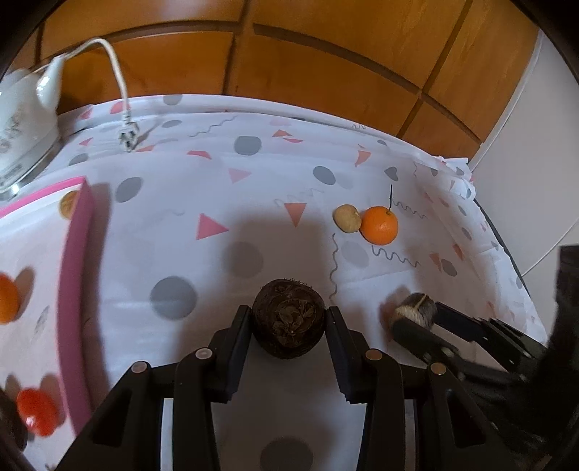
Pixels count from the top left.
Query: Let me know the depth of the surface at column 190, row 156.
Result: 19.9 cm
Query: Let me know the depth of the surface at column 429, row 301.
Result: 14.8 cm
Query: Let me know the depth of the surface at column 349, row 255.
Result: 19.8 cm
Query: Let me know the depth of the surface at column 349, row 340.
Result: 8.8 cm
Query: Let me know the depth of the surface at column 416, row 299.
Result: 15.3 cm
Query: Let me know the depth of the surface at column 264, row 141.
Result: 23.5 cm
